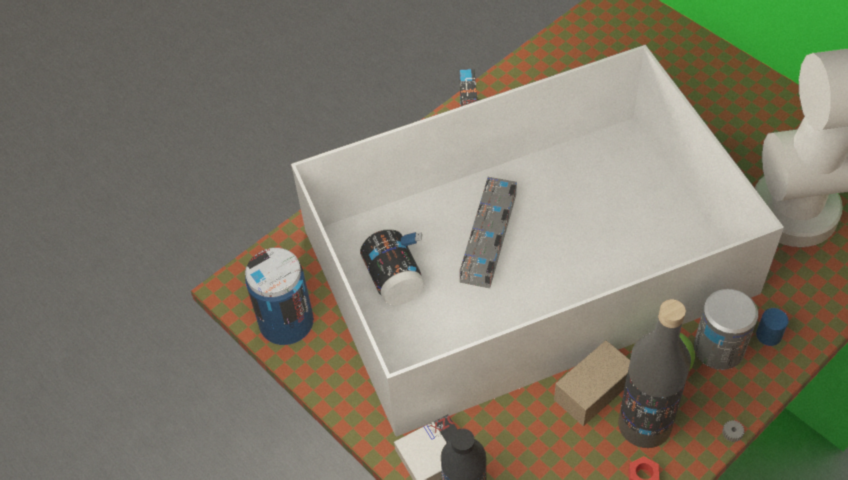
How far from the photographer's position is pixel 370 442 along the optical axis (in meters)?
1.63

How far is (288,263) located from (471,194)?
38.0 centimetres

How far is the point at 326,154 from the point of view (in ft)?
5.67

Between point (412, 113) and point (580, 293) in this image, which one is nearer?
point (580, 293)

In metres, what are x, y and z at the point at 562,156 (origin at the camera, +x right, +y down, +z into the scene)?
(0.233, -0.140, 1.922)

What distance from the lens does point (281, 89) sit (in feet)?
10.90

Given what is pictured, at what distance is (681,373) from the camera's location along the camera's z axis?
4.777 ft

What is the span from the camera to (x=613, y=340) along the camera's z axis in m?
1.67

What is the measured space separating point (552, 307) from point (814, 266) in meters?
0.41

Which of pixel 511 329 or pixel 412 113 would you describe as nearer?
pixel 511 329

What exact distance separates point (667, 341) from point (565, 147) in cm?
59.3

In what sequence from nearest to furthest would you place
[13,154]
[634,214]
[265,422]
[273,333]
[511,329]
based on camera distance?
[511,329] < [273,333] < [634,214] < [265,422] < [13,154]

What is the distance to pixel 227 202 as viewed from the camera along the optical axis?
10.119 ft

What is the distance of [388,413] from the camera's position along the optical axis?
1.62m

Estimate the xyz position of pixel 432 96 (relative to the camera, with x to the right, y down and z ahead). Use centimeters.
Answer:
(2.4, -41.1, 328.0)

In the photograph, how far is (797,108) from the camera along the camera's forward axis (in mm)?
1966

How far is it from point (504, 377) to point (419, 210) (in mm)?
365

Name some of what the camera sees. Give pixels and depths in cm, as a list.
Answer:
- cylinder (772, 327): 165.7 cm
- box (425, 449): 159.1 cm
